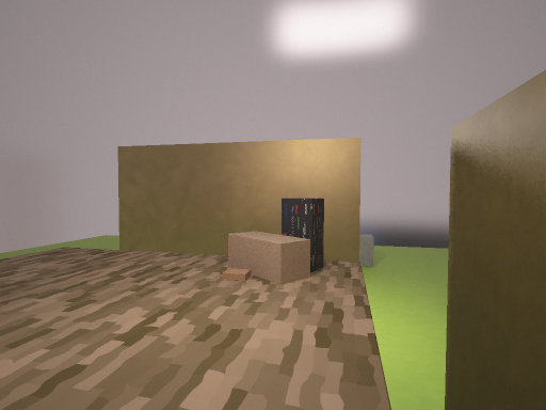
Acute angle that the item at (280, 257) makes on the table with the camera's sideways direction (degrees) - 50 deg
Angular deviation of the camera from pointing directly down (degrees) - 88 deg
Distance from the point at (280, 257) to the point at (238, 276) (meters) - 0.121m
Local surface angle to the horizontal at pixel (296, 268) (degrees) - 90 deg
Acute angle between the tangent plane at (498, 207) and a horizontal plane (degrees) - 90 deg
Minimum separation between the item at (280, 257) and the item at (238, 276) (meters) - 0.010m
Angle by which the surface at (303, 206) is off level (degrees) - 90 deg
